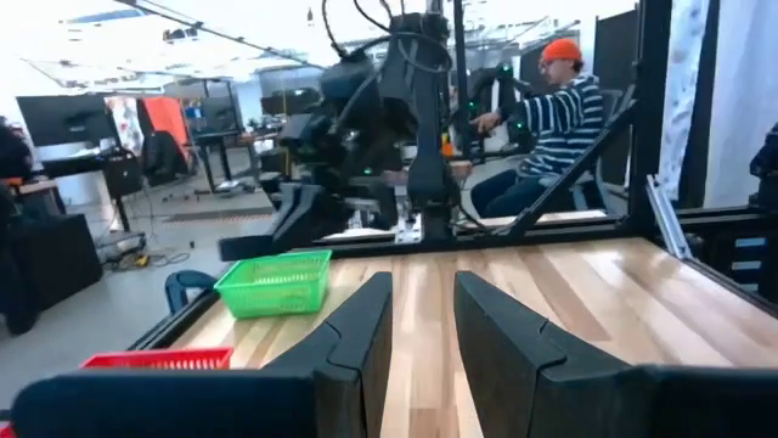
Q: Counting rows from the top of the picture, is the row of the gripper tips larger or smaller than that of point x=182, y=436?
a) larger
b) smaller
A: b
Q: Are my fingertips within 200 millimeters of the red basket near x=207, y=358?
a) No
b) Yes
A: a
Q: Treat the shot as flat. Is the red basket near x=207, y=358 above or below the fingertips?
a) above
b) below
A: b
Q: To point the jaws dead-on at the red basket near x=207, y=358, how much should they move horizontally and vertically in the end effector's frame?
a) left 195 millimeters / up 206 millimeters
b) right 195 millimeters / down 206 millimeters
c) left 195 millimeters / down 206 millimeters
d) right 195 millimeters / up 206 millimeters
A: c
